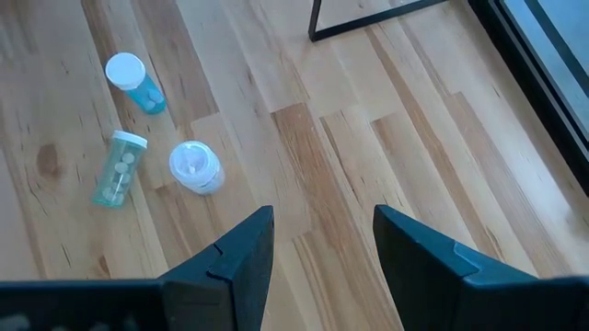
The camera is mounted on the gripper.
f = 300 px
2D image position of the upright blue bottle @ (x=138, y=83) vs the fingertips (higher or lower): higher
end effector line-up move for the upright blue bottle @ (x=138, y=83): 135 millimeters to the left and 35 millimeters up
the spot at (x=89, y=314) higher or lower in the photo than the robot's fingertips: lower
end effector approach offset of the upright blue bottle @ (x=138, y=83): 137 millimeters
